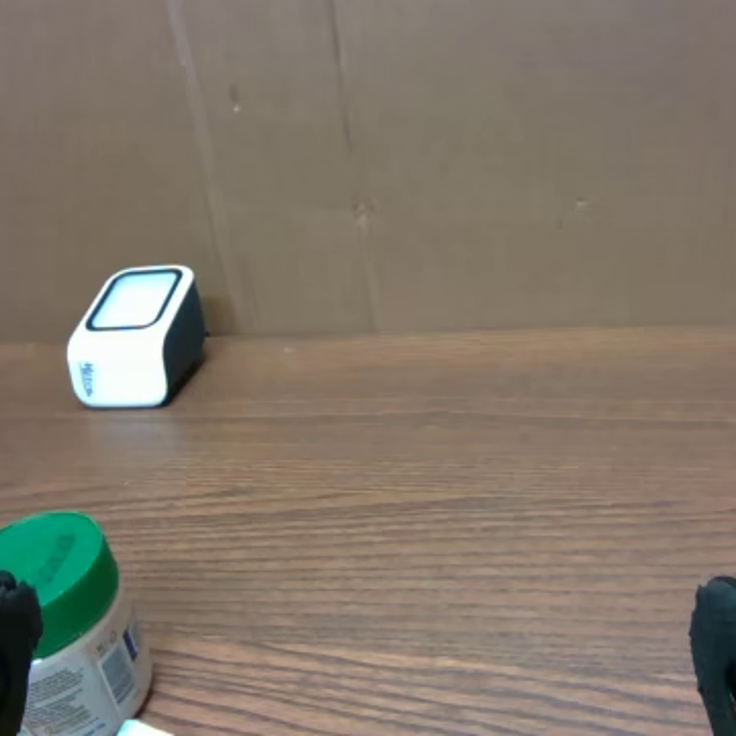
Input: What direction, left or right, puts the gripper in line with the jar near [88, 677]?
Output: Left.
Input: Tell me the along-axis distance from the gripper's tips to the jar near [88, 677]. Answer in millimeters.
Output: 115mm.
